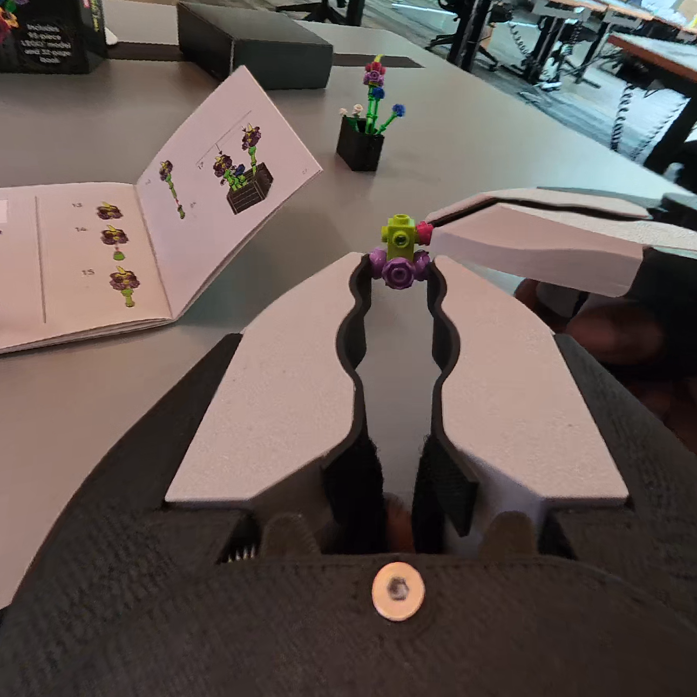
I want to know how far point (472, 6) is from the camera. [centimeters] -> 251.4 cm.
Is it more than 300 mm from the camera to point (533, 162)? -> yes
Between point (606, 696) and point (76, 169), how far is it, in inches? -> Somewhere around 13.4 in.
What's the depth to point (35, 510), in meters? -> Close to 0.163 m.
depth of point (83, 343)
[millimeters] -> The camera is 206 mm from point (83, 343).
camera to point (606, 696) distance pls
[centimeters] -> Around 4.4 cm.
